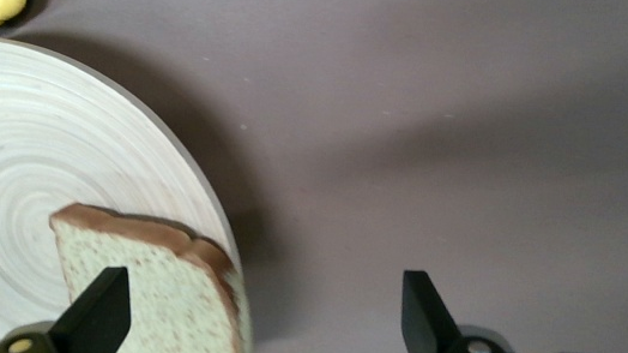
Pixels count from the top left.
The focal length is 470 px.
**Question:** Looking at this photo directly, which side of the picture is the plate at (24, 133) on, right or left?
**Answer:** left

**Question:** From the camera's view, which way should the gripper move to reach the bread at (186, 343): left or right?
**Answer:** left

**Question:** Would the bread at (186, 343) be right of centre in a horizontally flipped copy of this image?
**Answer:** yes

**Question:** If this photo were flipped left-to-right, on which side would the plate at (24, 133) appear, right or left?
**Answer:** right

